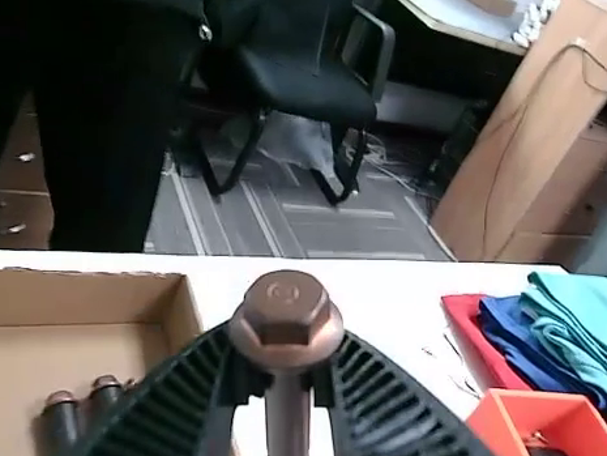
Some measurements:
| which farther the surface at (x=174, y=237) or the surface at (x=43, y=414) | the surface at (x=174, y=237) |
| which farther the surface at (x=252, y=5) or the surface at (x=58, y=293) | the surface at (x=252, y=5) |
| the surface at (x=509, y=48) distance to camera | 1.88 meters |
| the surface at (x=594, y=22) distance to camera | 1.66 meters |
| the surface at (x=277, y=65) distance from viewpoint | 1.85 meters |
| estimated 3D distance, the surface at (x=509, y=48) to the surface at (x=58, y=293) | 1.80 meters |
